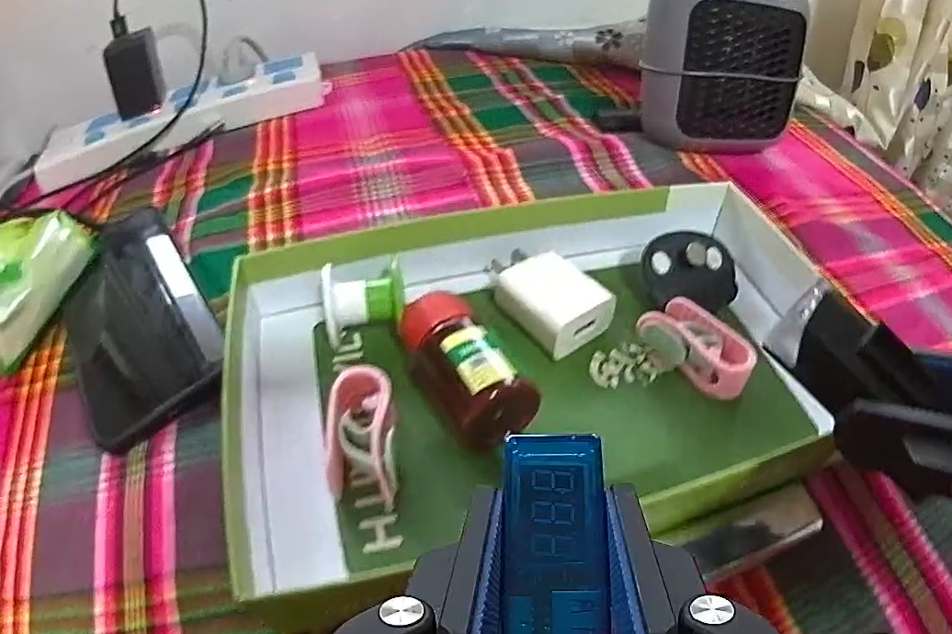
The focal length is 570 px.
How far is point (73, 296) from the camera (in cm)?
22.0
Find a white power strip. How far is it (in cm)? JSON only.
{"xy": [255, 98], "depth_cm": 35.4}
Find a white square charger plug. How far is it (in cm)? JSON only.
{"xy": [555, 312], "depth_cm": 21.8}
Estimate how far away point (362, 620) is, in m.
0.075
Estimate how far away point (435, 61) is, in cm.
45.9
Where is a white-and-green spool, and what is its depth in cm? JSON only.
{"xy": [357, 297], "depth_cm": 21.0}
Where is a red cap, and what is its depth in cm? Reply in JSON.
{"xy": [435, 314], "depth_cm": 20.0}
